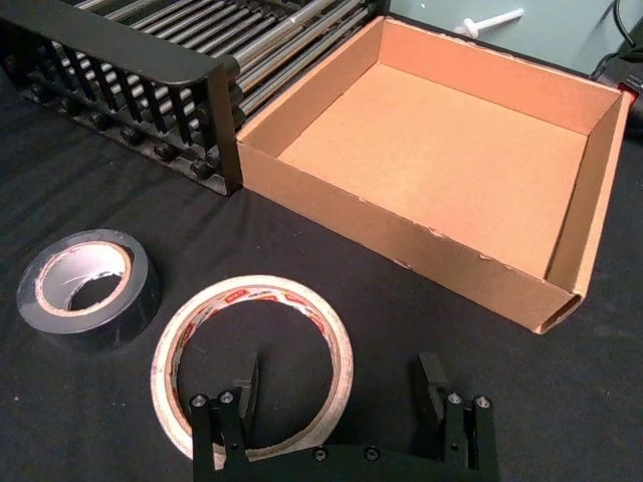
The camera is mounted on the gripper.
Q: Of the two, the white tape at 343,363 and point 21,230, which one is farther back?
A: point 21,230
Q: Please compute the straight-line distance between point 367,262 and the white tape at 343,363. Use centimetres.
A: 6.6
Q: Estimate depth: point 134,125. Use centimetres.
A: 26.9
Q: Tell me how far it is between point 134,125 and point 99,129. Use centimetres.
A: 3.9
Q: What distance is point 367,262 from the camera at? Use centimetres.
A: 23.0
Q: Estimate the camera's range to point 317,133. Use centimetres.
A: 29.9
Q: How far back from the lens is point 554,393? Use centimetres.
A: 18.8
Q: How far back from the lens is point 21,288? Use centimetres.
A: 18.4
